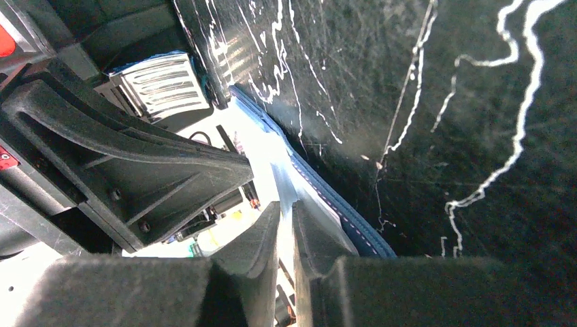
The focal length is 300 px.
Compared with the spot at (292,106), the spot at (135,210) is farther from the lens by 6 cm.
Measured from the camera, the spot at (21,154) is 11 cm away.
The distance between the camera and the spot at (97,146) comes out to 13 cm.
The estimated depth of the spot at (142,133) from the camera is 16 cm.
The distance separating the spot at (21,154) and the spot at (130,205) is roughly 6 cm.
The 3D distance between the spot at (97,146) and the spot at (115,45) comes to 18 cm.
